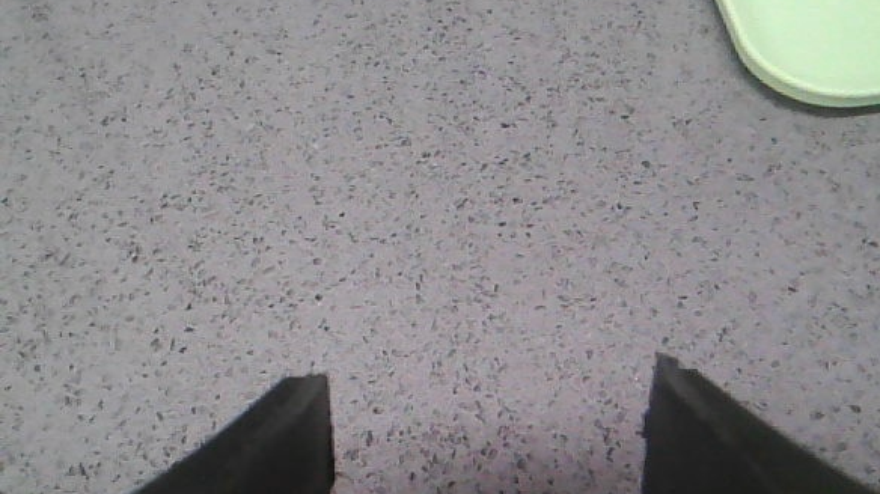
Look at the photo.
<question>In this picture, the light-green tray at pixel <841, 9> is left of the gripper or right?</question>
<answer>Right, I think.</answer>
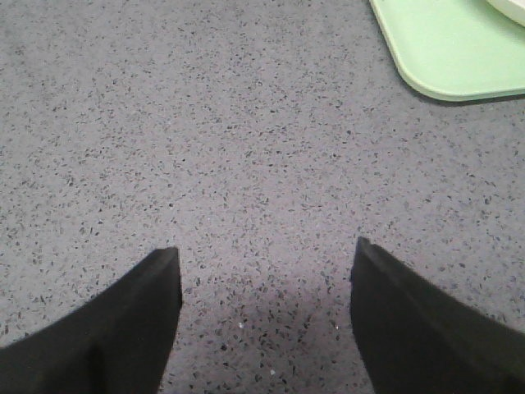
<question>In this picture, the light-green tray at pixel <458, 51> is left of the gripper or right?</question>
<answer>Right, I think.</answer>
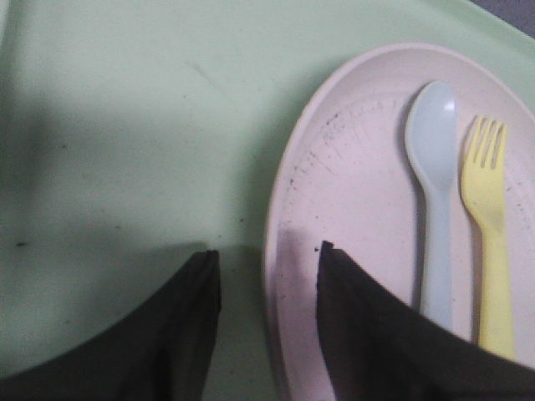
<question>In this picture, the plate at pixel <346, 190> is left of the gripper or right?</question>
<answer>Right, I think.</answer>
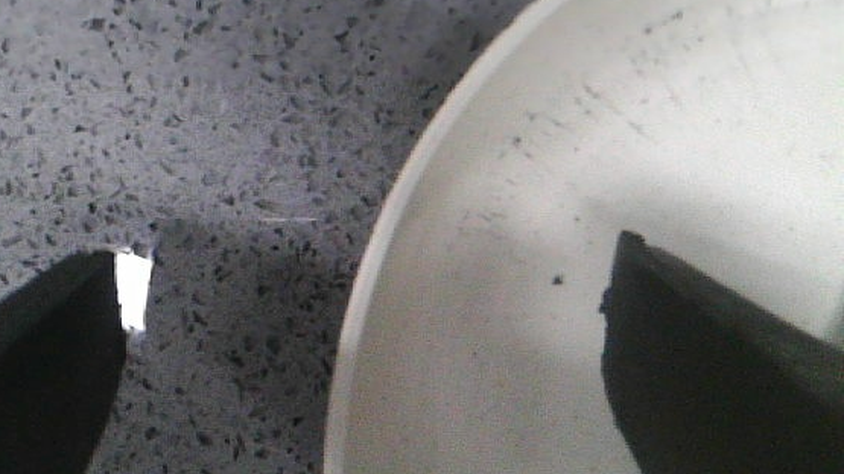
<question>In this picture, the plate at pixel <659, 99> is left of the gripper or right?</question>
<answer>Right, I think.</answer>
